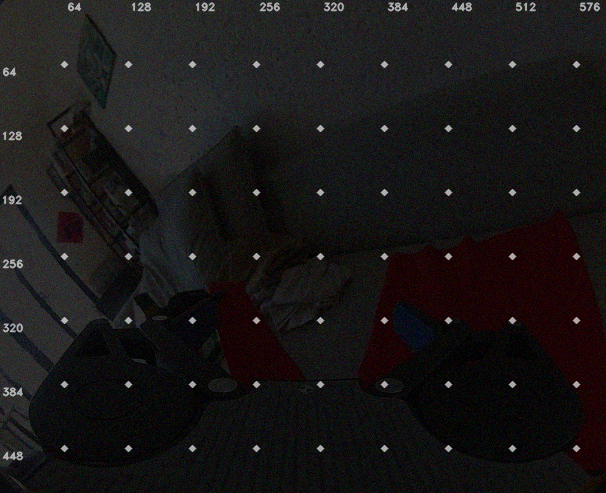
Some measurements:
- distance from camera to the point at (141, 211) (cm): 168.7
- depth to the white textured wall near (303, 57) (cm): 59.7
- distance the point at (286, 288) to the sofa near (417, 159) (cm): 38.0
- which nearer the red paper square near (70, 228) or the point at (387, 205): point at (387, 205)
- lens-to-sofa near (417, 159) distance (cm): 50.8
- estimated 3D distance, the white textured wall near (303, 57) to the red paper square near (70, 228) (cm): 312.9
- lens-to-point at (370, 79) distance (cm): 56.8
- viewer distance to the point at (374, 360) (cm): 39.1
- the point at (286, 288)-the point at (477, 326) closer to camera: point at (477, 326)
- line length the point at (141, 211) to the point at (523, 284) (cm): 202.6
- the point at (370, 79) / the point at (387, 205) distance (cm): 29.6
